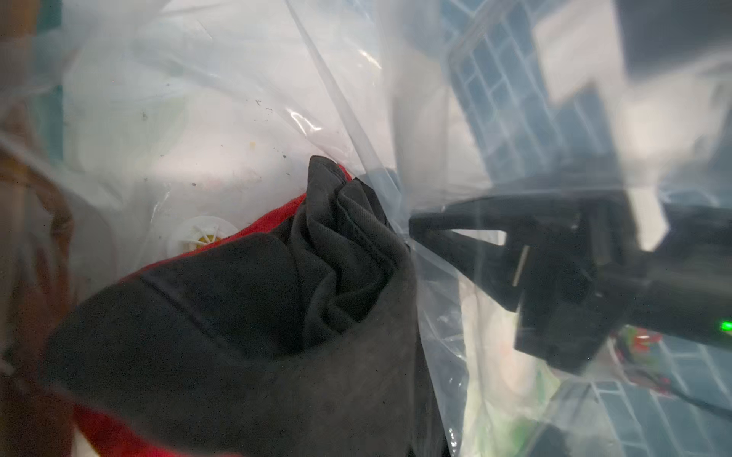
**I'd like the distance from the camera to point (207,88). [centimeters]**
Approx. 24.7 cm.

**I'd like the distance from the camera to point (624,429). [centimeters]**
Approx. 50.1 cm.

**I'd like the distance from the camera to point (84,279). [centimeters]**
Approx. 15.9 cm.

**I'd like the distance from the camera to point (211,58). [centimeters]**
Approx. 25.9 cm.

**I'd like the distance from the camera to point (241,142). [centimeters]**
Approx. 25.0 cm.

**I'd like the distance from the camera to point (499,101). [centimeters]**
Approx. 55.7 cm.

